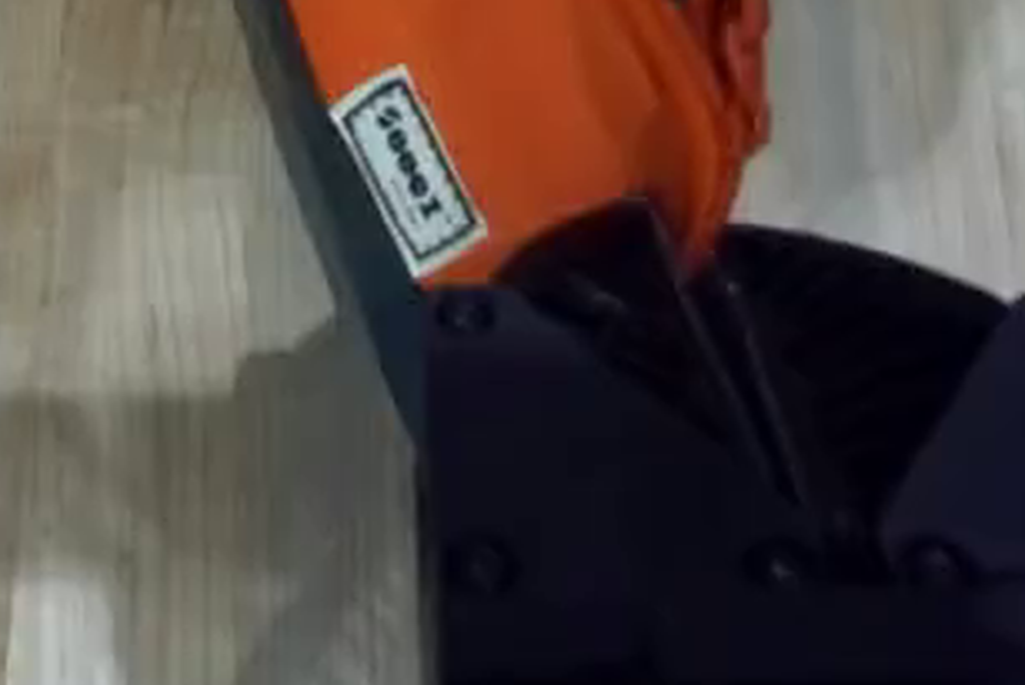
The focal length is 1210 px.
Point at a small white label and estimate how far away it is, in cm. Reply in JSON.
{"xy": [408, 172], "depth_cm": 21.3}
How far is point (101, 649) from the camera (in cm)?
24.1
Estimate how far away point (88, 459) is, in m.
0.250
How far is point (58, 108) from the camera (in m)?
0.268
